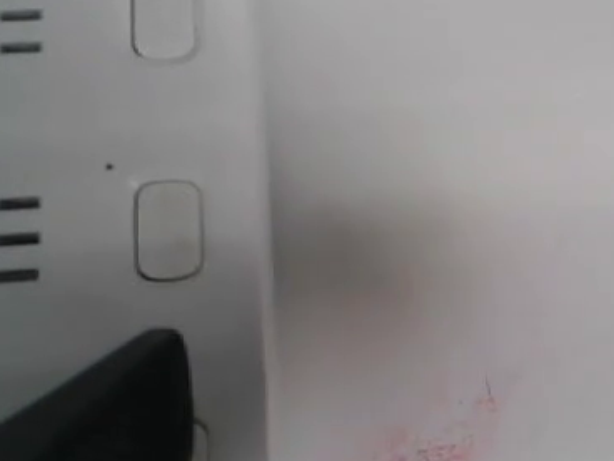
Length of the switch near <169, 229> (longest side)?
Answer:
At its longest, the switch near <169, 229> measures roughly 18 mm.
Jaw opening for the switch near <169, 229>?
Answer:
To grasp the switch near <169, 229>, the gripper must open about 11 mm.
